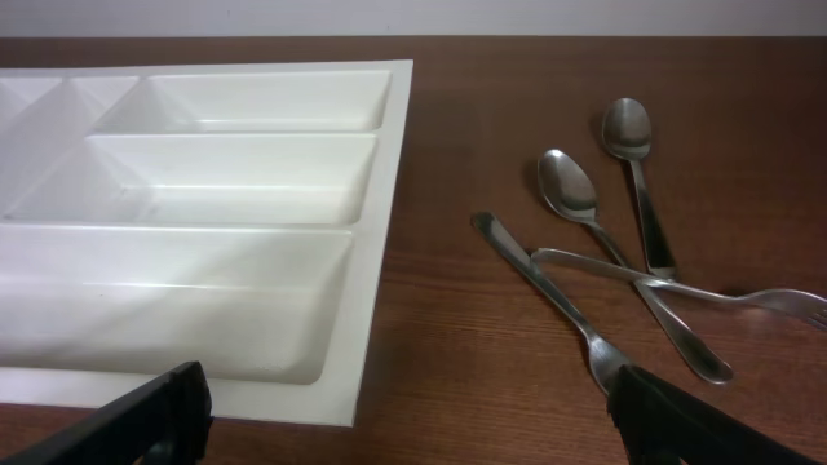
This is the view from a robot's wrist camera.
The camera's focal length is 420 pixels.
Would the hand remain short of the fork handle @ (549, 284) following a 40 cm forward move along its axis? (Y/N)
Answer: N
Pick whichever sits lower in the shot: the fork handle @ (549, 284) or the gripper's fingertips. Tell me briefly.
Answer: In the shot, the gripper's fingertips appear lower than the fork handle @ (549, 284).
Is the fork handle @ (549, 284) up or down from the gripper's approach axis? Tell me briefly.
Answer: It's down.
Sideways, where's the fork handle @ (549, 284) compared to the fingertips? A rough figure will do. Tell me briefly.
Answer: Something like 9 cm right.
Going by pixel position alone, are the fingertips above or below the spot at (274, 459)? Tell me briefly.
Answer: The fingertips appear above the spot at (274, 459) in the camera image.
